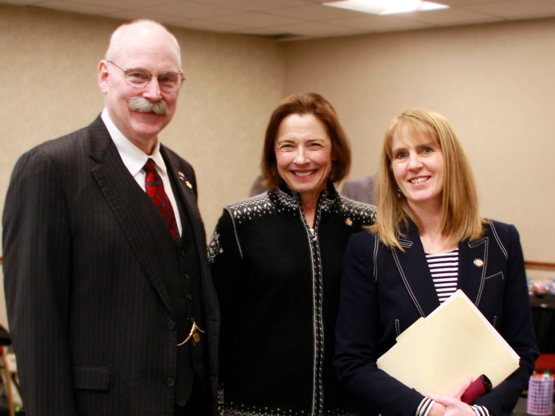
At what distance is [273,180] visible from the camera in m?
2.04

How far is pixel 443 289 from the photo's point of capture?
171 cm

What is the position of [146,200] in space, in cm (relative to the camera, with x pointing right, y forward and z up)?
(-33, 166, 2)

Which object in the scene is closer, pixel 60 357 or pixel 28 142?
pixel 60 357

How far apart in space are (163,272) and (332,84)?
5805mm

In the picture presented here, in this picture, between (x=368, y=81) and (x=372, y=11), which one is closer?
(x=372, y=11)

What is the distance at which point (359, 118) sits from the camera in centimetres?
691

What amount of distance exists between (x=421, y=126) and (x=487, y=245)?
364 mm

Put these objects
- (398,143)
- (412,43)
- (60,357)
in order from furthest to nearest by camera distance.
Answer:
(412,43)
(398,143)
(60,357)

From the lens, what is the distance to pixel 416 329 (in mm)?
1621

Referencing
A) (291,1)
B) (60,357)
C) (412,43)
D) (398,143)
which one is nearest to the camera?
(60,357)

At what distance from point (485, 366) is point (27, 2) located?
4.75 metres

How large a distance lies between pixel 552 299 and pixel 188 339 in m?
3.93

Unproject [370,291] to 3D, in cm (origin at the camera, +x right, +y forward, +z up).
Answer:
(25, 174, -22)

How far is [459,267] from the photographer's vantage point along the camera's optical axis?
172cm

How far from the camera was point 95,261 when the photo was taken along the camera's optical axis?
1534mm

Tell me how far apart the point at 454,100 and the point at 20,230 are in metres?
5.30

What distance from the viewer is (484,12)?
5.27m

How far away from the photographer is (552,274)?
5.58 metres

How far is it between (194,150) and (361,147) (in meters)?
1.75

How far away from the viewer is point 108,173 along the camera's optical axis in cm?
161

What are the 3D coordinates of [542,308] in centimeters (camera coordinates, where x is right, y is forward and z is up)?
(186, 459, -71)

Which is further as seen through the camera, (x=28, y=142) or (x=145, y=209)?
(x=28, y=142)
